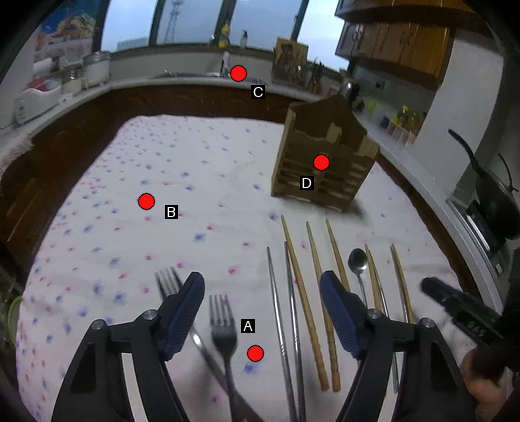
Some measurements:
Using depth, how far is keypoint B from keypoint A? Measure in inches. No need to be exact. Approximately 10 in
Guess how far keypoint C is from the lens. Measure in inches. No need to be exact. Approximately 52 in
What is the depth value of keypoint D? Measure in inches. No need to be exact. Approximately 11 in
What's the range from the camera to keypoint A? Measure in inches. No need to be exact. Approximately 6 in
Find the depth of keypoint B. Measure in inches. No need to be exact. Approximately 10 in
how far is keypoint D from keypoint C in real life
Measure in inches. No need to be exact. Approximately 63 in
